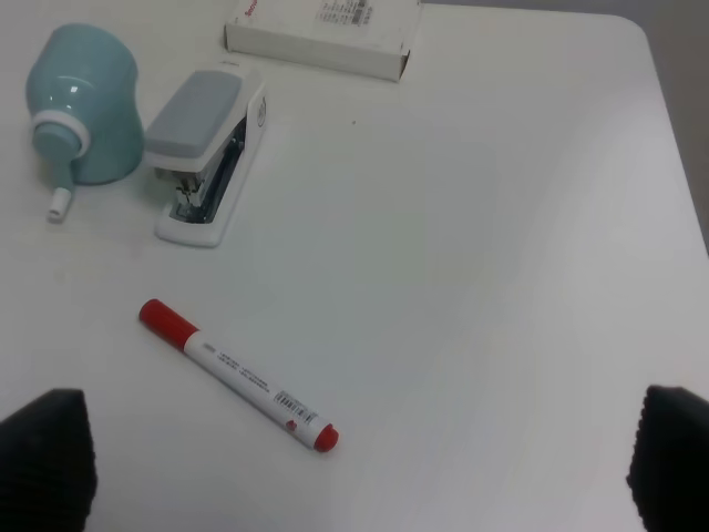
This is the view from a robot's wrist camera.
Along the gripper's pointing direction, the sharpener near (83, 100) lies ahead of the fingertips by 0.34m.
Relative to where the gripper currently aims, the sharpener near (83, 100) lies 0.16m left and 0.00m up.
